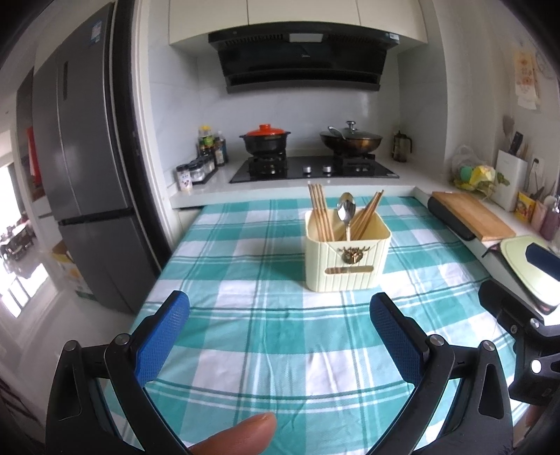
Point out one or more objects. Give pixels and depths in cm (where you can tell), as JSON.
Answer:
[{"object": "tall fridge", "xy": [88, 182]}, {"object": "lidded wok", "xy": [350, 138], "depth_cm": 85.2}, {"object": "gas hob", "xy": [312, 170], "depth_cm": 97.2}, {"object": "cream utensil holder", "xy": [347, 261], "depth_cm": 37.8}, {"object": "teal checked tablecloth", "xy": [266, 336], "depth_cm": 34.9}, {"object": "red lid", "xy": [265, 131], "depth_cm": 94.4}]

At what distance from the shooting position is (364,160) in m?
0.957

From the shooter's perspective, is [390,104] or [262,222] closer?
[262,222]

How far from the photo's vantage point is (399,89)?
3.329ft

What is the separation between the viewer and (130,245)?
0.885 meters

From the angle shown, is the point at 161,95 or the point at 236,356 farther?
the point at 161,95

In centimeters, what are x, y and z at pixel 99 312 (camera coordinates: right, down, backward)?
(-142.1, 64.4, -119.4)

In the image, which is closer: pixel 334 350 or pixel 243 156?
pixel 334 350

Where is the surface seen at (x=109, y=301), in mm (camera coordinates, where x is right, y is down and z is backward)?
(-1251, 513, -1180)

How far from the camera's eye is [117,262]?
955 mm

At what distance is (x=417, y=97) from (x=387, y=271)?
1.079 m

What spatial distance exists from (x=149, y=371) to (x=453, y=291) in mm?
552

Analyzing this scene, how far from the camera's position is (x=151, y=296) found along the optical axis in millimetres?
435

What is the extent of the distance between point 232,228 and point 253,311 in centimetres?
33.9

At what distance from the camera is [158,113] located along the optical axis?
2.256 ft

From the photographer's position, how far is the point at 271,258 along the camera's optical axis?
0.536 m

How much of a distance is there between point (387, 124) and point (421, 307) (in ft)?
4.049

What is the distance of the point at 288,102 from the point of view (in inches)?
44.34
